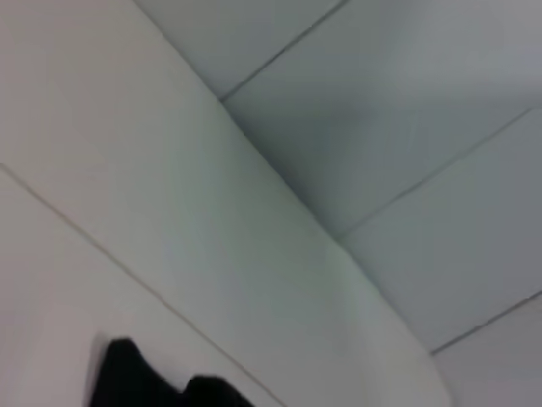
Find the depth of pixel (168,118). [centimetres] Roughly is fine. 59 cm
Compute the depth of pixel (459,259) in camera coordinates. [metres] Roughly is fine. 1.09 m
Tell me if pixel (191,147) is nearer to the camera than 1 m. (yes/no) yes
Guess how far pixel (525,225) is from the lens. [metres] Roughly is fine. 1.06 m
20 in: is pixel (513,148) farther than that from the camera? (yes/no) yes
